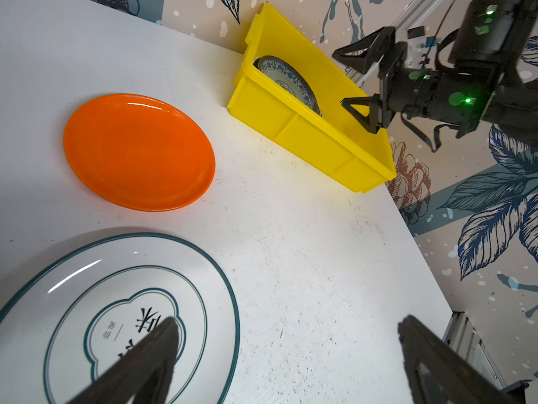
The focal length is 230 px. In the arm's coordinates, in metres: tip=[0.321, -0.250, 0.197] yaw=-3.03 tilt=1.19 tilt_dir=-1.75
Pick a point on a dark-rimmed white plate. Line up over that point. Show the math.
Dark-rimmed white plate: pixel (36, 315)
Spot straight below the gripper: (173, 352)
Error right in the image ≈ -0.107 m
Error up in the image ≈ 0.018 m
Image right, in the arm's axes = (cos(yaw), sin(yaw)) = (cos(-3.03), sin(-3.03)) = (-0.994, -0.111)
Image up, in the arm's axes = (-sin(yaw), cos(yaw)) = (0.111, -0.994)
Move = error right × image right + error up × image up = -0.107 × (-0.994, -0.111) + 0.018 × (0.111, -0.994) = (0.108, -0.006) m
New position = tip + move = (0.321, -0.250) + (0.108, -0.006) = (0.429, -0.256) m
Distance to move = √(0.108² + (-0.006)²) = 0.108 m
Already lined up (within 0.02 m)? 0.108 ≥ 0.02, so no
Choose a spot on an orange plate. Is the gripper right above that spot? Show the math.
Orange plate: pixel (137, 152)
Spot straight below the gripper: (173, 352)
Error right in the image ≈ -0.096 m
Error up in the image ≈ 0.185 m
Image right, in the arm's axes = (cos(yaw), sin(yaw)) = (cos(-3.03), sin(-3.03)) = (-0.994, -0.111)
Image up, in the arm's axes = (-sin(yaw), cos(yaw)) = (0.111, -0.994)
Move = error right × image right + error up × image up = -0.096 × (-0.994, -0.111) + 0.185 × (0.111, -0.994) = (0.116, -0.173) m
New position = tip + move = (0.321, -0.250) + (0.116, -0.173) = (0.437, -0.423) m
Distance to move = √(0.116² + (-0.173)²) = 0.208 m
Lined up (within 0.02 m)? 0.208 ≥ 0.02, so no
